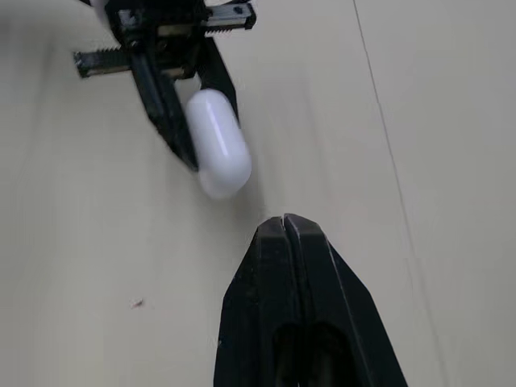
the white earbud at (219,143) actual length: 53 mm
